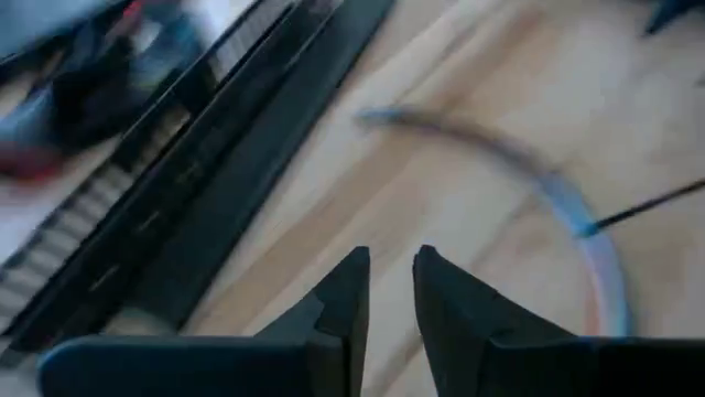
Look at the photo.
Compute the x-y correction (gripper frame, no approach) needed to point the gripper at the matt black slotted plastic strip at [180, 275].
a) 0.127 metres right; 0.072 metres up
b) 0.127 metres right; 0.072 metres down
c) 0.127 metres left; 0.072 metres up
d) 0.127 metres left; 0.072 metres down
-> d)
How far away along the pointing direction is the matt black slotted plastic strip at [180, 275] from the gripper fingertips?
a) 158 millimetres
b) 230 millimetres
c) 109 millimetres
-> c)
